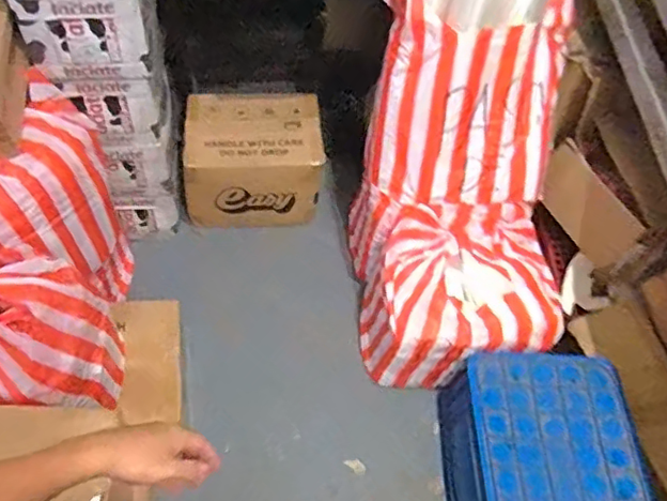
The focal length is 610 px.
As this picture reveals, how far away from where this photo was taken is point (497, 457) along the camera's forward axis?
4.323 ft

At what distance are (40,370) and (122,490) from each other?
0.273 metres

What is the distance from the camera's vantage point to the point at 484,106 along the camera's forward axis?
1.348 meters

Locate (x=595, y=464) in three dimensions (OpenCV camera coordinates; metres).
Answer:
(0.544, 0.446, 1.342)

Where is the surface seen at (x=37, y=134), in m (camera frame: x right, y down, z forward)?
(-0.560, -0.220, 1.116)

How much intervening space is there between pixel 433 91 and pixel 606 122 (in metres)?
0.530

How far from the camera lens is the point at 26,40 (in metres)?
1.132

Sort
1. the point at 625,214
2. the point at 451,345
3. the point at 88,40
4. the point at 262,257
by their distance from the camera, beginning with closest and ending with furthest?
the point at 88,40
the point at 451,345
the point at 625,214
the point at 262,257

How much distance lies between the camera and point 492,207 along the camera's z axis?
148.0 cm

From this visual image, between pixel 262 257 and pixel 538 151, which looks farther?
pixel 262 257

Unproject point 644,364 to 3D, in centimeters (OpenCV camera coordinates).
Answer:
(72.0, 26.6, 150.9)

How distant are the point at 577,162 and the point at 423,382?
68.5 centimetres

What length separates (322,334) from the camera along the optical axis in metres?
1.690

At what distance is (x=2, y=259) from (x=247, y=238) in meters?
0.753

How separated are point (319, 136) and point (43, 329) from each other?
0.848 metres

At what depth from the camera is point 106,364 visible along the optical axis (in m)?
1.216

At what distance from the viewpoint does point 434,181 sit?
55.81 inches

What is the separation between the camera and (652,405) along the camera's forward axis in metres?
1.472

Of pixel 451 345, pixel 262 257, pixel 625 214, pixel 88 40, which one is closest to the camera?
pixel 88 40

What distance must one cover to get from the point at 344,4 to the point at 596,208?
2.878ft

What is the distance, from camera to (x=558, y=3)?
1381mm

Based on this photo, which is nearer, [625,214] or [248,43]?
[625,214]
